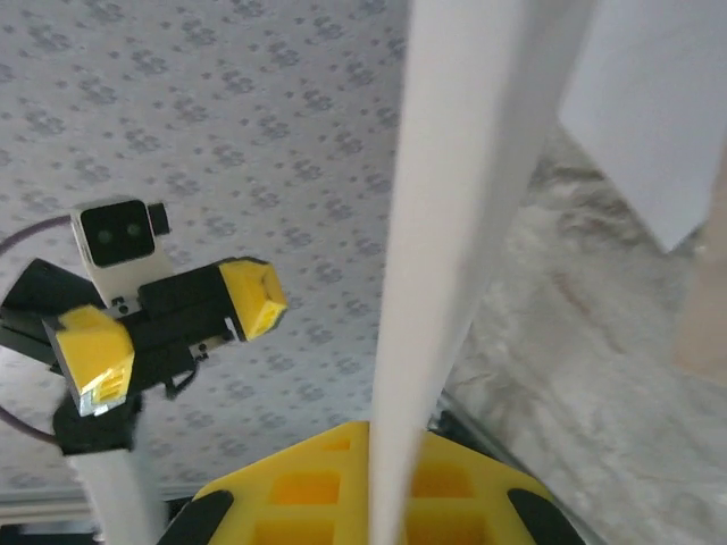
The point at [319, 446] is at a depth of 78 millimeters.
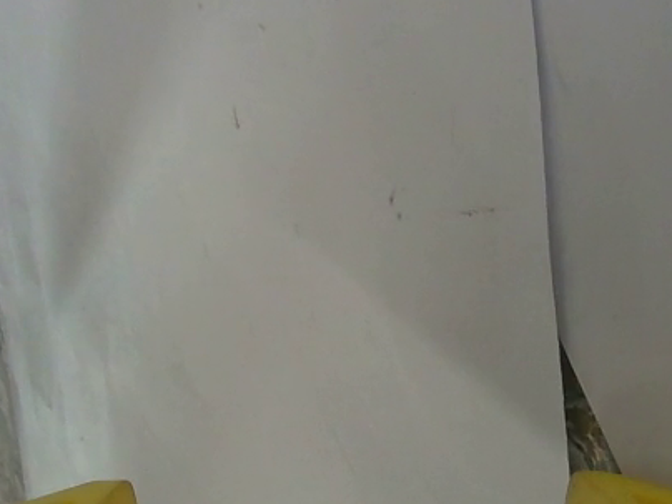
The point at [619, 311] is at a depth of 93 millimeters.
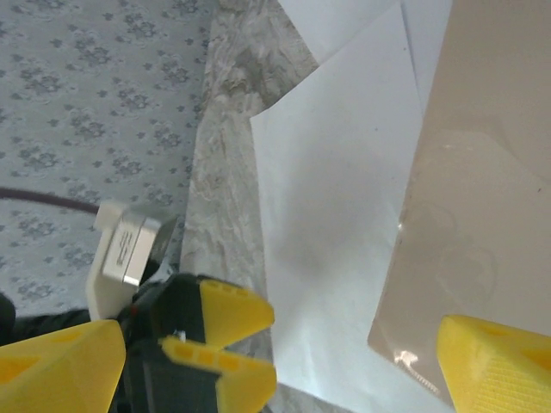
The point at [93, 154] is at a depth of 556 millimeters.
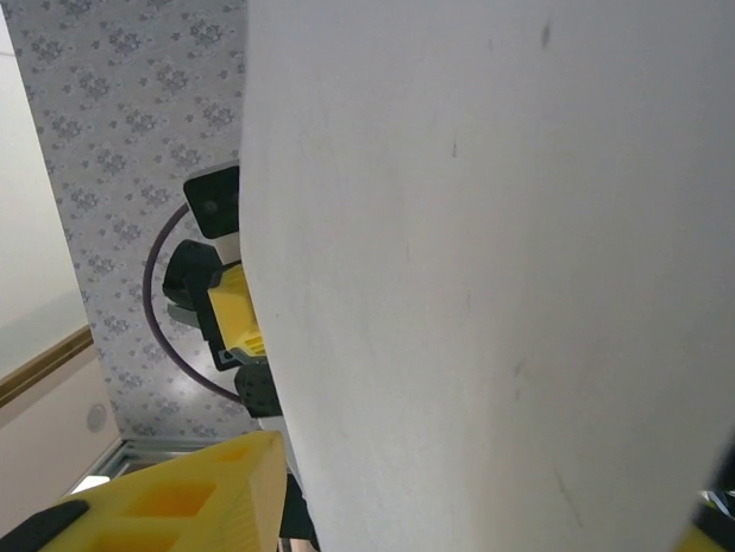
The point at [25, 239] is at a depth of 1975 millimeters.
